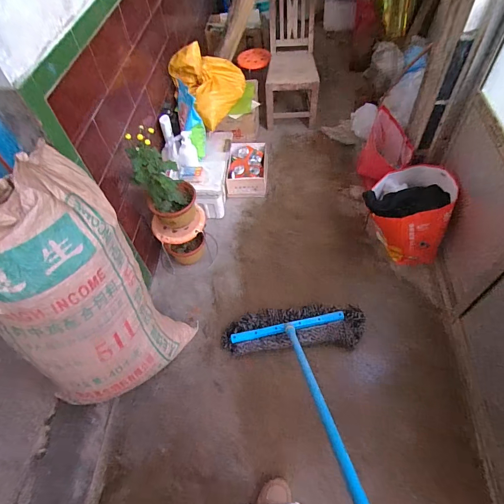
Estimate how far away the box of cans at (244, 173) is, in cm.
171.2
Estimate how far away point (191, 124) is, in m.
1.425
